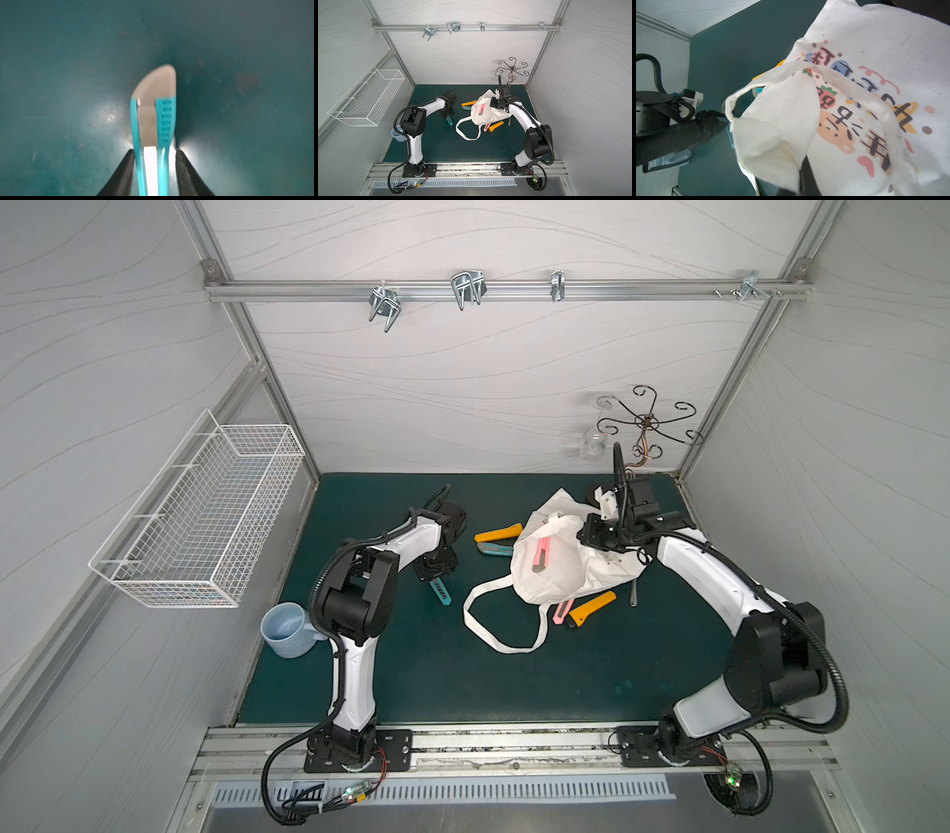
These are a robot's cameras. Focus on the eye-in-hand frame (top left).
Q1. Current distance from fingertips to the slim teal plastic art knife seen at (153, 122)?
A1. Something like 37 mm.

